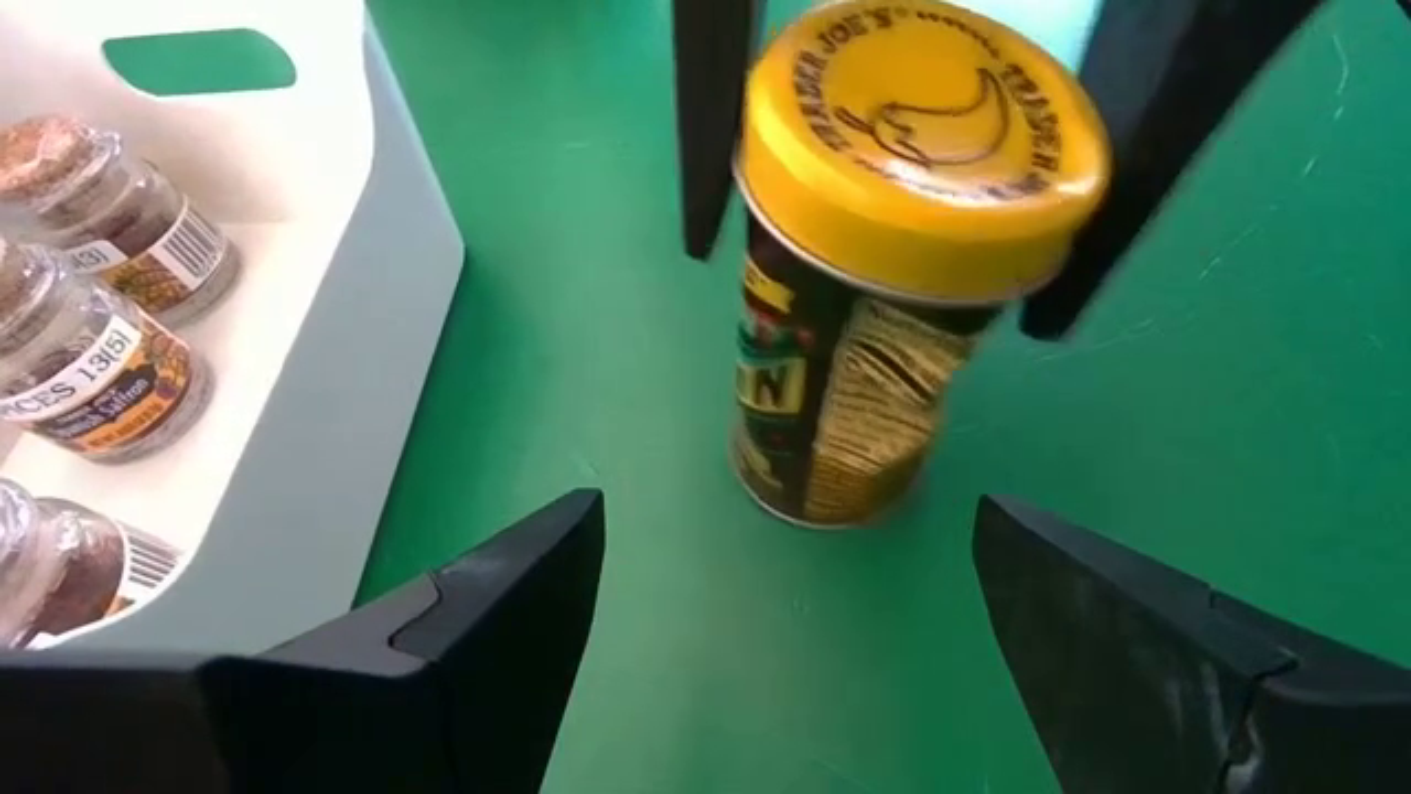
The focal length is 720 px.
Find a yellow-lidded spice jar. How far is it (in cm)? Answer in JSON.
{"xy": [922, 166], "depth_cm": 8.6}
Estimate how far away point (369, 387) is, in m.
0.17
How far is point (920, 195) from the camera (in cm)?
8.2
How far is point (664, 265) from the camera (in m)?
0.22
